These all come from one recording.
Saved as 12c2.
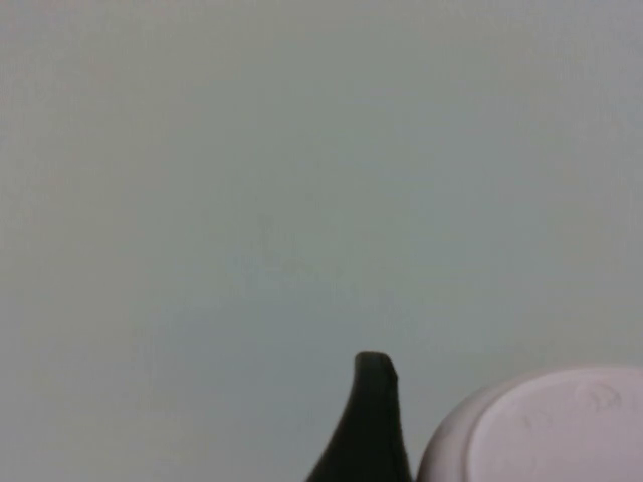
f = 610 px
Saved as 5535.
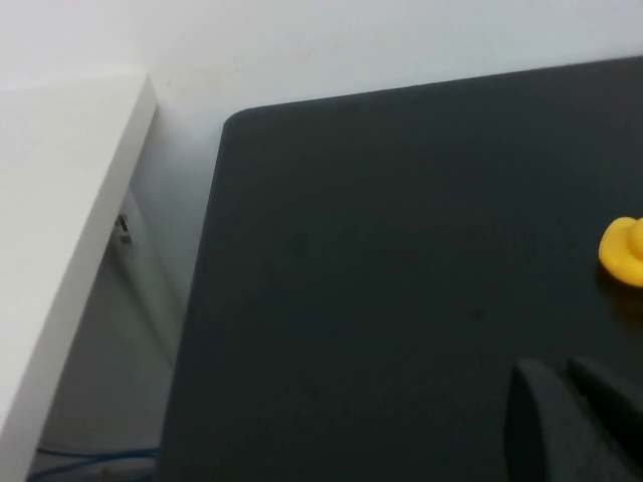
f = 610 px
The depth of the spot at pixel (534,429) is 9.2cm.
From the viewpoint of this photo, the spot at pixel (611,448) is 8.7cm away.
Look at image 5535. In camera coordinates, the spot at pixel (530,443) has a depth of 9.0cm.
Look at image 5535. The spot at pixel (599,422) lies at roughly 9.3cm from the camera.
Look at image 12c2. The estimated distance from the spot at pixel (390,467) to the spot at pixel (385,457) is 0.2cm.
